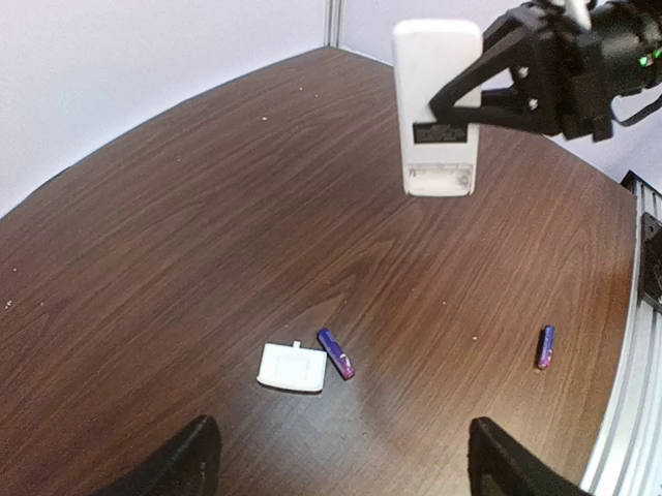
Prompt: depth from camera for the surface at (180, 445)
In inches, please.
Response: 2.8 inches

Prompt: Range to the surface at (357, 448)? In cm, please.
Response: 22.3 centimeters

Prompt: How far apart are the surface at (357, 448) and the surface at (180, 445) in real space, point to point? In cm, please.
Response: 18.2 centimeters

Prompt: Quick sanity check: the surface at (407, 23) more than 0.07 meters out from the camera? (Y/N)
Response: Y

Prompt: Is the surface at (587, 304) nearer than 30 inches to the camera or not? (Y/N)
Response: Y

